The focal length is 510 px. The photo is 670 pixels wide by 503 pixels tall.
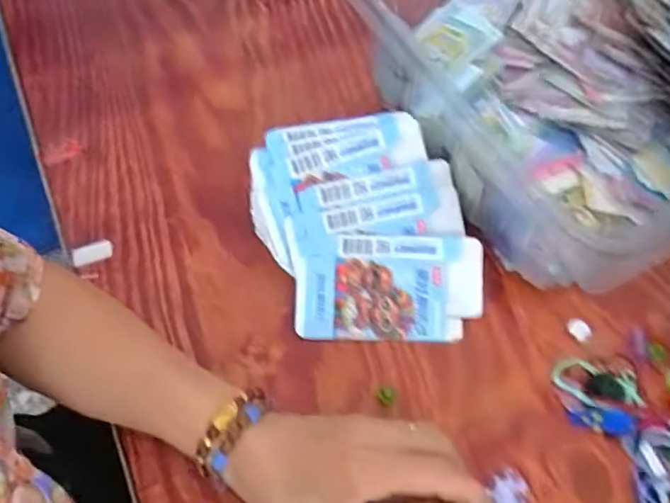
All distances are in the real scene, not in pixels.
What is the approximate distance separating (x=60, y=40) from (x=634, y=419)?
68.0cm

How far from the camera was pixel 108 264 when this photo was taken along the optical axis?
430 millimetres

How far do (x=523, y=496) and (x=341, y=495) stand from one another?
0.489 ft

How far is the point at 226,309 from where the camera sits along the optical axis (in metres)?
0.419

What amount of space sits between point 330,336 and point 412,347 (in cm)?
6.5

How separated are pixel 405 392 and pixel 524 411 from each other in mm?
89

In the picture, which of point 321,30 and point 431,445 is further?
point 321,30

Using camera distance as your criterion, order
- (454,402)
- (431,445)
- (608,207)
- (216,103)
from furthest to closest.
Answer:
(216,103)
(608,207)
(454,402)
(431,445)

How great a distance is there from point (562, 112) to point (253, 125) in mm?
291

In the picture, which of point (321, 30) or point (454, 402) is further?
point (321, 30)

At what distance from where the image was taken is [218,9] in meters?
0.619

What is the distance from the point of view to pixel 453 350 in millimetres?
399

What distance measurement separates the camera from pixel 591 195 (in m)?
0.430

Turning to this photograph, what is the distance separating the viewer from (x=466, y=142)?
0.450 m

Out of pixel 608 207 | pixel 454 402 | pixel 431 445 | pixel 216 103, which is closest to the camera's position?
pixel 431 445

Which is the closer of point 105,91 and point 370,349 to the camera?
point 370,349

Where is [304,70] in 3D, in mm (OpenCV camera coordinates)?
(-34, -204, 572)

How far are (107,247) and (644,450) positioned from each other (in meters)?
0.445

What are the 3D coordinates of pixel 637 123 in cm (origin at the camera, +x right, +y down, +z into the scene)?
(26.2, -11.1, 44.0)

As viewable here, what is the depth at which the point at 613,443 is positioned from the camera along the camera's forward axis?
0.369 meters

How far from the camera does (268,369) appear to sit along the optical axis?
394 mm

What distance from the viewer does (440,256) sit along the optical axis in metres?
0.412

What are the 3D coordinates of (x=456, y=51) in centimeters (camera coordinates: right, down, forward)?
(11.5, -18.9, 48.0)
